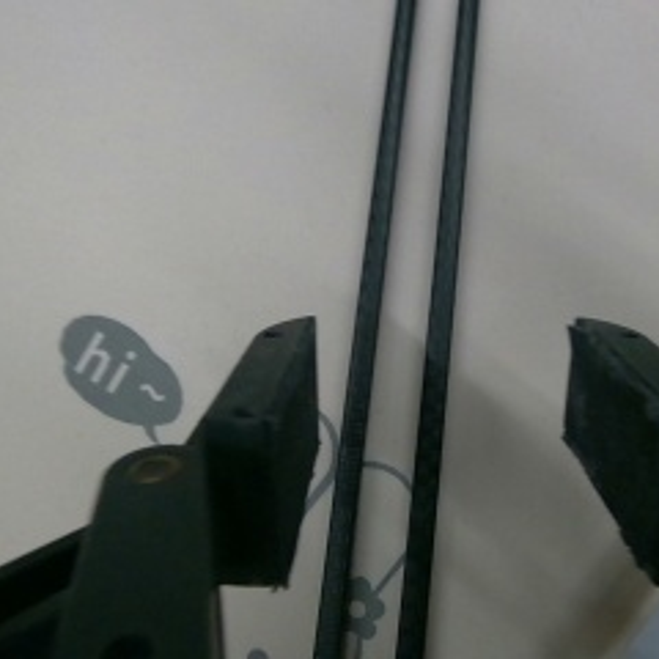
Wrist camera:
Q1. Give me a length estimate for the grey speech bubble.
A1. 0.031 m.

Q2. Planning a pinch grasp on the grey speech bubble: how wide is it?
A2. 0.017 m.

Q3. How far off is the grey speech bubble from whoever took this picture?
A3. 0.132 m.

